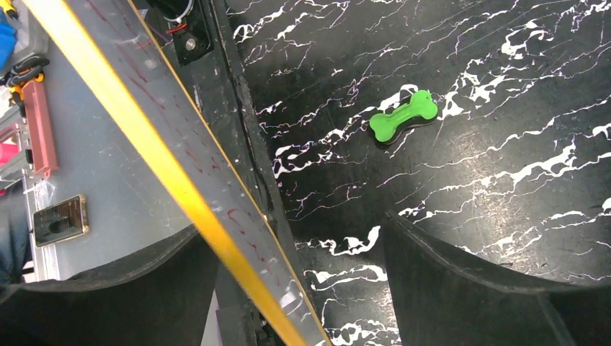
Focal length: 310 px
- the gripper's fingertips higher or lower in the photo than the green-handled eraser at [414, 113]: lower
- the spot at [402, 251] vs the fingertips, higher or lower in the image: lower
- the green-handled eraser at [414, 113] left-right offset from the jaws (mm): 131 to the right
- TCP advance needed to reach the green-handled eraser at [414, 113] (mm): 193
